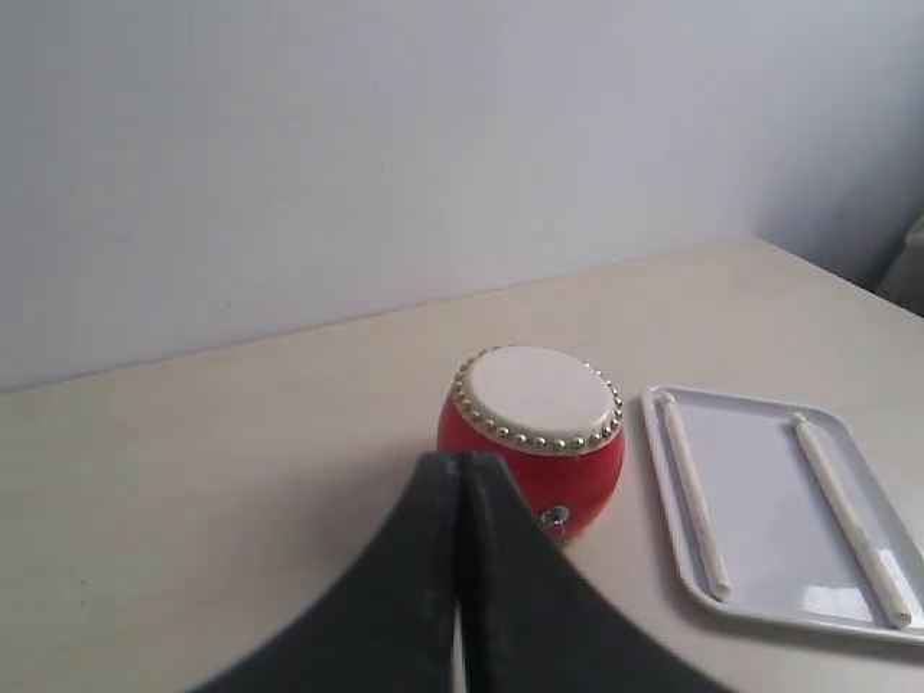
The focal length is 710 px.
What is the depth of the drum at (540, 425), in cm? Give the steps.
Real size: about 13.4 cm
Edges: (463, 366), (616, 484)
Apparent size = sqrt((616 - 463)^2 + (484 - 366)^2) = 193 px
Depth = focal length * real size / apparent size = 710 * 13.4 / 193 = 49.3 cm
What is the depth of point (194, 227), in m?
0.60
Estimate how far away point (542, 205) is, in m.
0.81
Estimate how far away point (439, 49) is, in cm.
63.0
